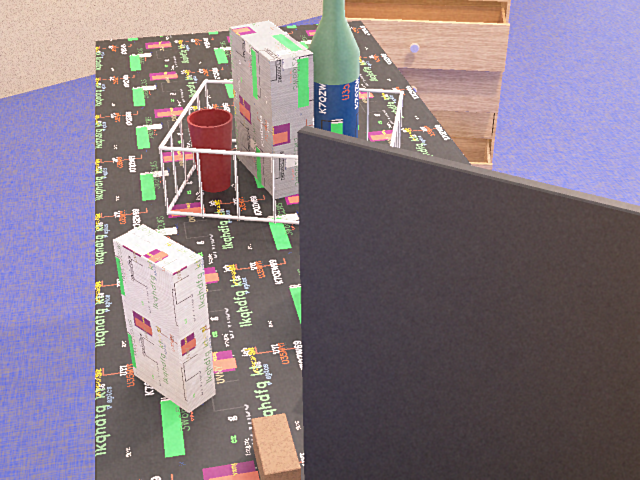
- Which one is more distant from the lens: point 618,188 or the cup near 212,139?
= point 618,188
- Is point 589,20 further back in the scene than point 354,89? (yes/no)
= Yes.
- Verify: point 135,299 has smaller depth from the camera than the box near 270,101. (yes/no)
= Yes.
